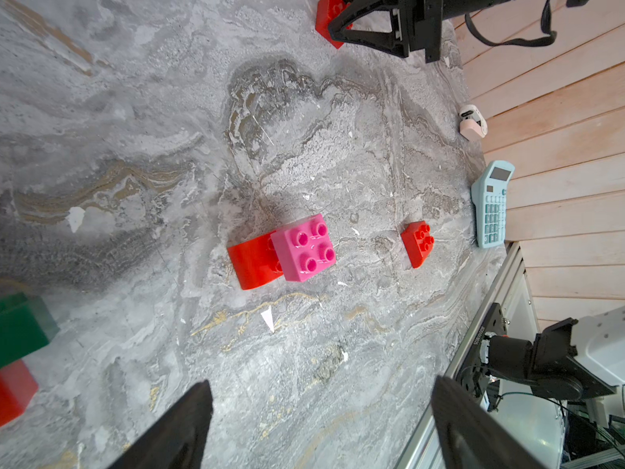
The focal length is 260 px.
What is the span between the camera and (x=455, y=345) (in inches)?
14.93

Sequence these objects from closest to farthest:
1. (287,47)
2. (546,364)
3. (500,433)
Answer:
1. (500,433)
2. (287,47)
3. (546,364)

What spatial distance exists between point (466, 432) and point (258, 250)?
0.481ft

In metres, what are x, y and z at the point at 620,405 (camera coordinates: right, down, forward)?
(1.054, 0.546, 0.851)

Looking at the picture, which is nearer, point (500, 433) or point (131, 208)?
point (500, 433)

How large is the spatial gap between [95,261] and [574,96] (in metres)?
0.710

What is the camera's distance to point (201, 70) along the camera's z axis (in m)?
0.195

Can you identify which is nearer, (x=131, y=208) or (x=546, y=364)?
(x=131, y=208)

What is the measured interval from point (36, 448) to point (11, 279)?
7.7 centimetres

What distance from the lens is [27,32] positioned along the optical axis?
0.144 meters

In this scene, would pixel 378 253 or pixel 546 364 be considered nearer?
pixel 378 253

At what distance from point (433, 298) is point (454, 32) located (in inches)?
17.76

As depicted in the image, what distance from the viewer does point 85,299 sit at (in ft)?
0.478

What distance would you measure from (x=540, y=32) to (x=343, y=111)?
467 millimetres

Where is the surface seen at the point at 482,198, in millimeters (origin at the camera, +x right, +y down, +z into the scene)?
(289, -57, 439)

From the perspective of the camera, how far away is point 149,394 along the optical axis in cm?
15.7

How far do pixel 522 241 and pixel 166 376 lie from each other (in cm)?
73.2

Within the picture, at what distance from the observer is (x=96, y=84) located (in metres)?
0.158

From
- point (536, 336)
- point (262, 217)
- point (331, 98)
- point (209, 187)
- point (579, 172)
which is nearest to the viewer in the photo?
point (209, 187)

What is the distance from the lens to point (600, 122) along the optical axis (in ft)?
1.484

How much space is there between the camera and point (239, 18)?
8.59 inches

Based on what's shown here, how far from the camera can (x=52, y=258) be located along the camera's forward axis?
140mm

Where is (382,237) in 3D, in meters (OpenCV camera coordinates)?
(0.081, 0.003, 0.302)
